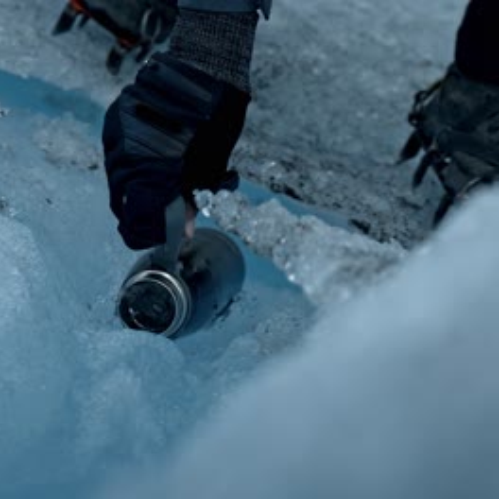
From where the picture was taken, the metal water bottle located at (182, 280) is about 109.9 cm away.
The range from the camera to the spot at pixel (114, 380) is 104.2 cm.
Of the glove located at (176, 127) and the spot at pixel (498, 326), the lower depth value goes to the spot at pixel (498, 326).
Straight-line distance, the metal water bottle located at (182, 280) to the spot at pixel (148, 133): 12.5 cm.
The glove located at (176, 127) and the spot at pixel (498, 326) are 35.1 cm apart.
The spot at pixel (148, 133) appears at a camera distance of 107.8 cm.
